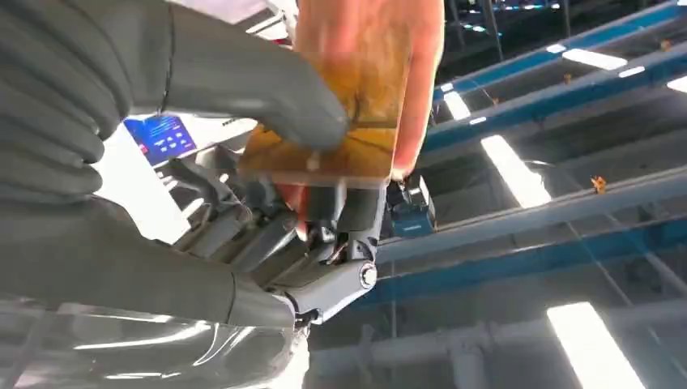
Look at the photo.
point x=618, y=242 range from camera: 208.0 cm.
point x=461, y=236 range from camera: 249.5 cm.
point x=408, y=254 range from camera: 261.6 cm.
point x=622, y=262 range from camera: 206.5 cm.
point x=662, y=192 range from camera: 211.4 cm.
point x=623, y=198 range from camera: 218.3 cm.
